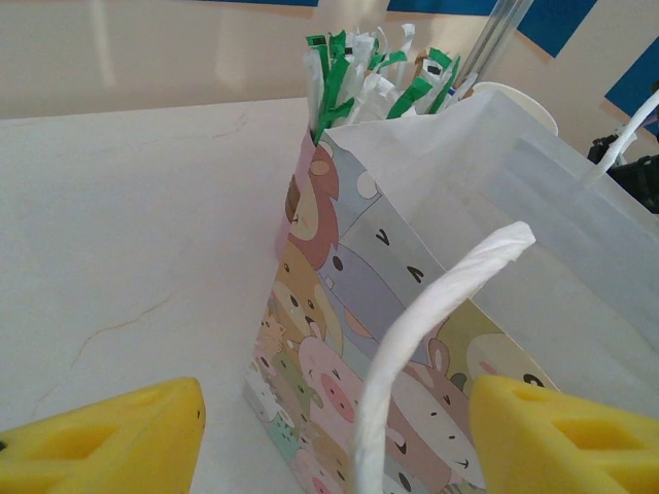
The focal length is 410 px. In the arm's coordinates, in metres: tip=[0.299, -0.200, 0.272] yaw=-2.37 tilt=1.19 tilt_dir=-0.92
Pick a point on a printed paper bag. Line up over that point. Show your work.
Printed paper bag: at (319, 309)
Where the gripper would land: (336, 396)
Error right in the image ≈ 0.011 m, ignoring height (the point only appears left of the landing spot because of the viewpoint)
Error up in the image ≈ 0.062 m
Image right, in the arm's axes = (cos(yaw), sin(yaw)) = (cos(-2.37), sin(-2.37)) = (-0.717, -0.697)
Image up, in the arm's axes = (-sin(yaw), cos(yaw)) = (0.697, -0.717)
Move = error right × image right + error up × image up = 0.011 × (-0.717, -0.697) + 0.062 × (0.697, -0.717) = (0.035, -0.052) m
Target = tip + move = (0.299, -0.200) + (0.035, -0.052) = (0.334, -0.252) m
Length of the move = √(0.035² + (-0.052)²) = 0.063 m
Lined up already (within 0.02 m)? 0.063 ≥ 0.02, so no
